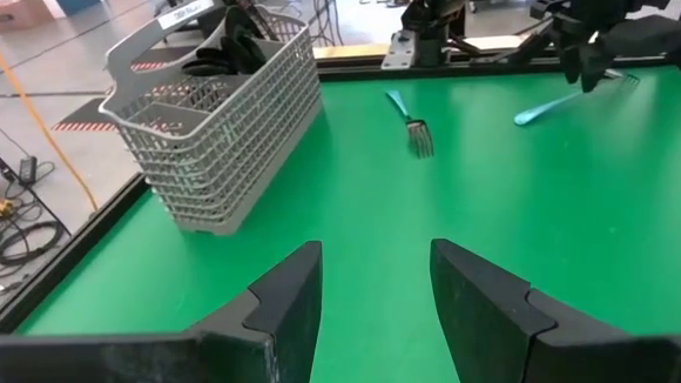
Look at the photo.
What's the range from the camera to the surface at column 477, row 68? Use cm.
Approx. 62.2 centimetres
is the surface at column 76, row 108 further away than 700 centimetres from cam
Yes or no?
No
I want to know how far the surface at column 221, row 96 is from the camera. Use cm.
Approx. 49.2 centimetres
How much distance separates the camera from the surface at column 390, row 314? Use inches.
Approx. 12.9 inches
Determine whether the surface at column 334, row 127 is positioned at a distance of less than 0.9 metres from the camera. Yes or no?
Yes
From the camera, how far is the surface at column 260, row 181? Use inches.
Approx. 18.8 inches
